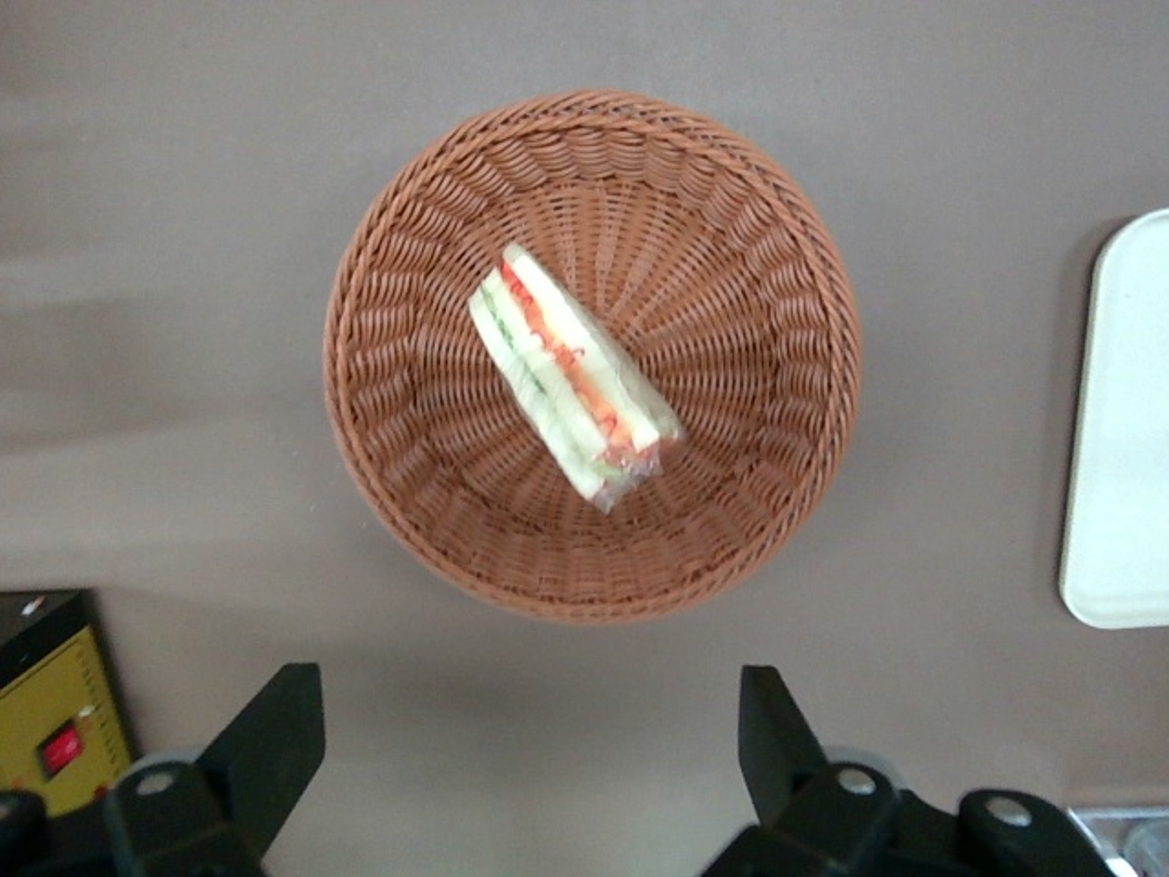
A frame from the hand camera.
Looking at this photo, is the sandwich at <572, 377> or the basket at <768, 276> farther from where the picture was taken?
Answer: the basket
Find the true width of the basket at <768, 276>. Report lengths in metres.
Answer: 0.287 metres
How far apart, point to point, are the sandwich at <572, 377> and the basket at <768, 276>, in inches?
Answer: 5.4 inches
